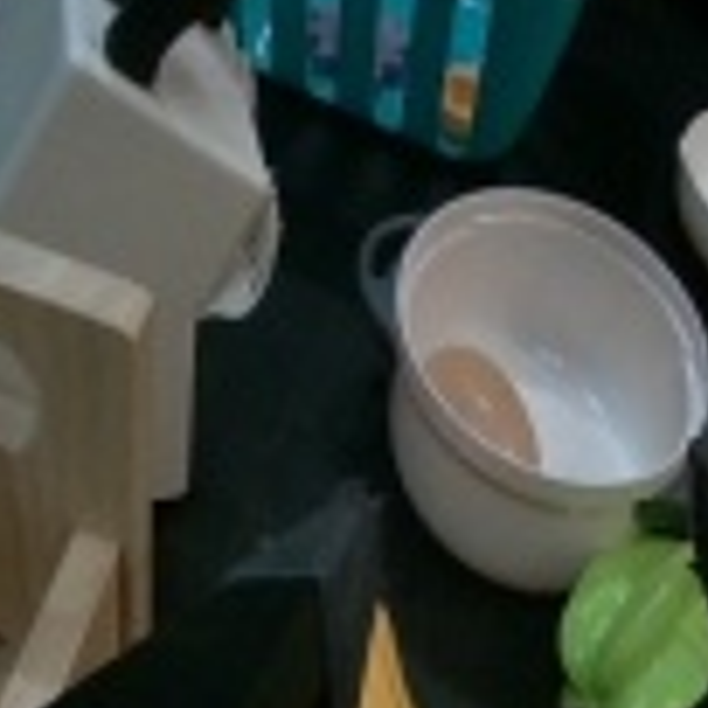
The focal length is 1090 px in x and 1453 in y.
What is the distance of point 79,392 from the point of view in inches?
9.97

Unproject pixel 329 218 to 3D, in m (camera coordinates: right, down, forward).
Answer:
(-0.009, -0.043, 0.470)

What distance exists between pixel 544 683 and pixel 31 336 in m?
0.18

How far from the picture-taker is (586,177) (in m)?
0.51

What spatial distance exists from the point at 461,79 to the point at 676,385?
0.14 meters

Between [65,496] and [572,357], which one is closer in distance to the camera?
[65,496]

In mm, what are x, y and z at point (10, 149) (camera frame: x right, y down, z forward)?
(-85, -39, 290)

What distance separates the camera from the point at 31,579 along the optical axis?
293 mm

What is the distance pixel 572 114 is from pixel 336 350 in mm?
186

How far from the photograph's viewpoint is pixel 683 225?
486 millimetres

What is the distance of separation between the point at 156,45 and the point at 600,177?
0.922 feet

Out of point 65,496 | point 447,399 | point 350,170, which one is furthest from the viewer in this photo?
point 350,170

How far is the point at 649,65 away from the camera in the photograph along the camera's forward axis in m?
0.58

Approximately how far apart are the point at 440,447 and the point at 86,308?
13.9 cm

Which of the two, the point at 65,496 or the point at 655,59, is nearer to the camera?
the point at 65,496

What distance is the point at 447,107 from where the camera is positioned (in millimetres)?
476

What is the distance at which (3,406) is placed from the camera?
0.28 meters

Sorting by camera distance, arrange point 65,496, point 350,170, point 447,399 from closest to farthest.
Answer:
1. point 65,496
2. point 447,399
3. point 350,170

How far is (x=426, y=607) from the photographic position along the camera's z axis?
0.36 meters

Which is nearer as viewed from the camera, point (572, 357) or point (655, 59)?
point (572, 357)

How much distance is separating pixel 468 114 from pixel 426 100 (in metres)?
0.02

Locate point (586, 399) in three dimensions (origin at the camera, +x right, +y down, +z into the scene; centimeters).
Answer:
(9.1, 1.3, 41.5)

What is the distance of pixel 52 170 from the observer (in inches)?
11.45
